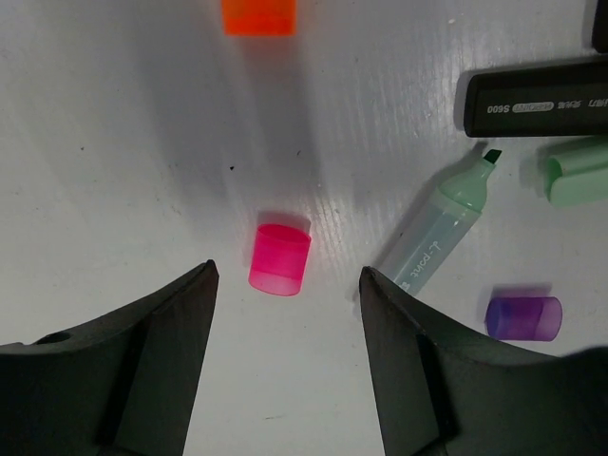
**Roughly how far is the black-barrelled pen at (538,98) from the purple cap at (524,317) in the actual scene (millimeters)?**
I get 110 mm.

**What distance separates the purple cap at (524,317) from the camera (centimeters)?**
The depth is 18.9 cm.

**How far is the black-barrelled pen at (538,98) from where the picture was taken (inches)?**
Around 5.4 in.

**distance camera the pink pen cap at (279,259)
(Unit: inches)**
The camera is 6.8 in from the pink pen cap at (279,259).

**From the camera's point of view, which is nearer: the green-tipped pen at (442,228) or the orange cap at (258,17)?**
The orange cap, by the look of it.

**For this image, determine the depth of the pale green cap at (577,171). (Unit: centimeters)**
14.8 cm from the camera.

